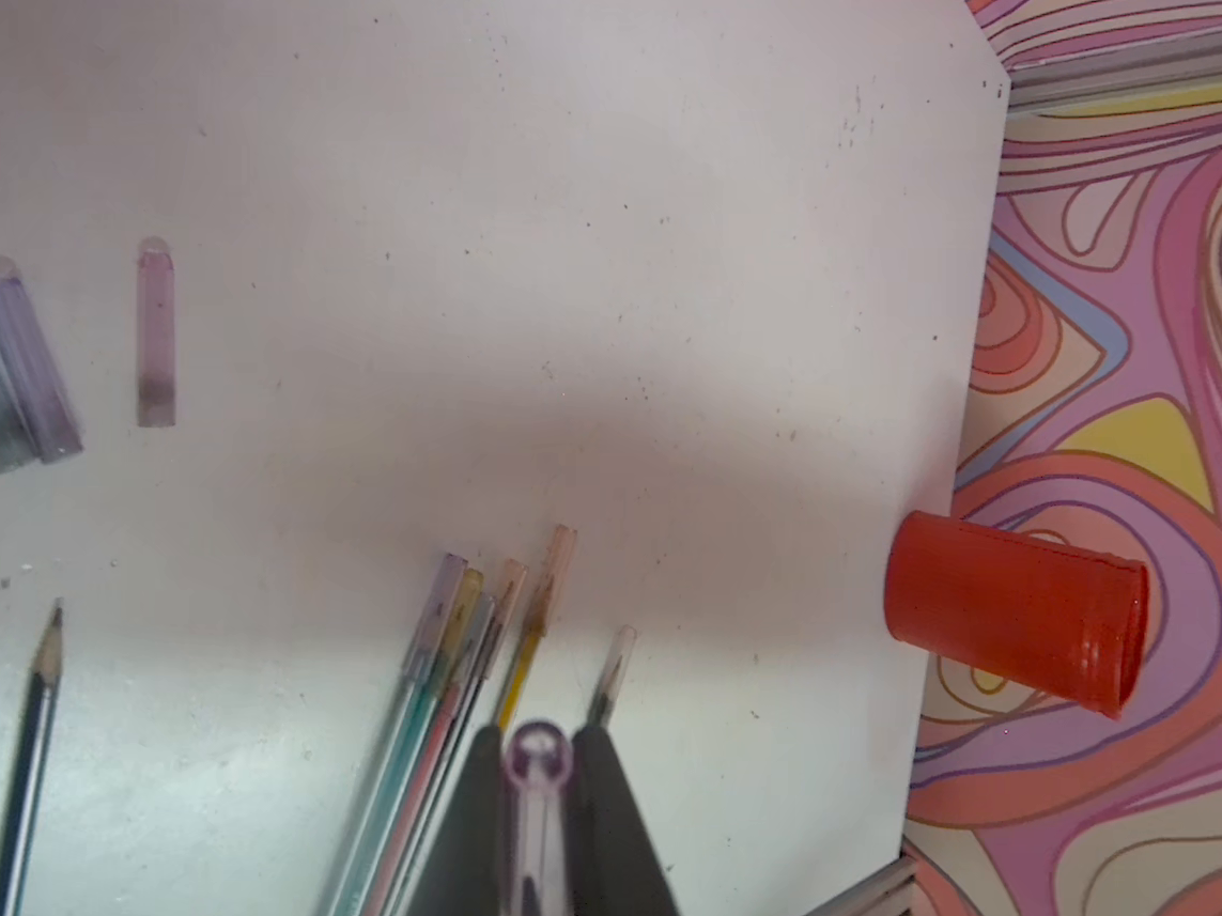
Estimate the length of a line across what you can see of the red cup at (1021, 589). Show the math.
Actual size ~ 9.8 cm
Edges: (998, 675), (1035, 538)
Apparent size = sqrt((1035 - 998)**2 + (675 - 538)**2) = 142 px
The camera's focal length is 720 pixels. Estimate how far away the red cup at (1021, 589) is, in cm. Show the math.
Depth = focal length * actual size / apparent size = 720 * 9.8 / 142 = 49.7 cm
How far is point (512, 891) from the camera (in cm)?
7.4
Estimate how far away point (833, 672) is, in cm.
53.1
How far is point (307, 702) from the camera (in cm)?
25.3
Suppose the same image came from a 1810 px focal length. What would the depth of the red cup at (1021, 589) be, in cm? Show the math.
Depth = focal length * actual size / apparent size = 1810 * 9.8 / 142 = 124.9 cm
